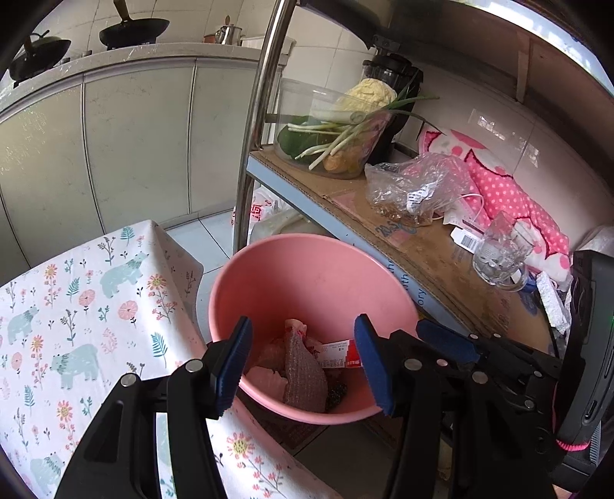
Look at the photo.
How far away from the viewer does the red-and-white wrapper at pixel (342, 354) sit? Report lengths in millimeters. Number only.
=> 319
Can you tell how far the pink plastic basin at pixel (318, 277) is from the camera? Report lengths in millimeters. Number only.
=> 342
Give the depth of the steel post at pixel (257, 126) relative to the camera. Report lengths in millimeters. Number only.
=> 410
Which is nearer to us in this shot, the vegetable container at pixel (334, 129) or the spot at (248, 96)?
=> vegetable container at pixel (334, 129)
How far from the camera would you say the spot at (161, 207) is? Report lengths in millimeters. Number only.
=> 819
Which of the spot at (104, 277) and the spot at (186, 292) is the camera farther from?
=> spot at (186, 292)
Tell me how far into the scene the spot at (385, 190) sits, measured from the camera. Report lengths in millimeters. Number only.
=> 298
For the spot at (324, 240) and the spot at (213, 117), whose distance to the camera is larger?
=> spot at (213, 117)
